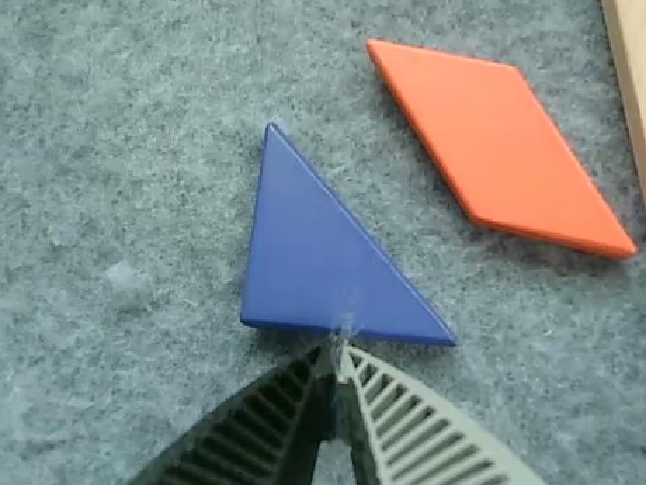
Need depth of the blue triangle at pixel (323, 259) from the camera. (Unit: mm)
134mm

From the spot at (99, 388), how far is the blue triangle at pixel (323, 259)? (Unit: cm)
6.0cm

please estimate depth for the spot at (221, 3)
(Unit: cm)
16.1cm

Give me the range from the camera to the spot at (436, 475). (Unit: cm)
8.6cm

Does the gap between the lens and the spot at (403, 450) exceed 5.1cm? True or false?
true

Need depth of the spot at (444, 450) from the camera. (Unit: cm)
9.3cm

